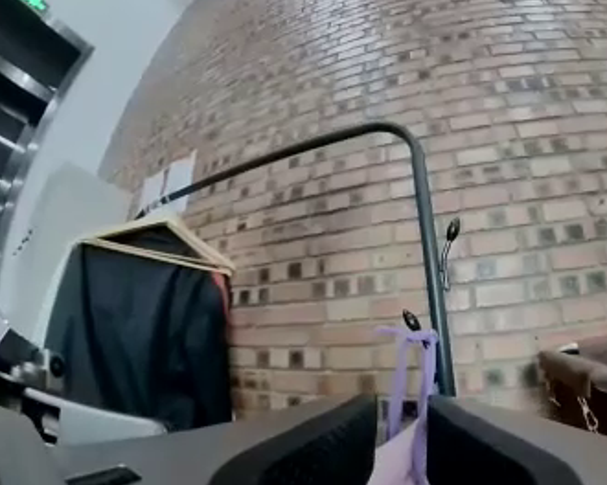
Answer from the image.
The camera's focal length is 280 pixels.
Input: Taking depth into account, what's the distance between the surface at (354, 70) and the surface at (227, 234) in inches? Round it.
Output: approx. 30 inches
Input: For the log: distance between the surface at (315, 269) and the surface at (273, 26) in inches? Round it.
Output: approx. 60 inches
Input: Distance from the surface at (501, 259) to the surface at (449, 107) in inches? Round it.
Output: approx. 19 inches
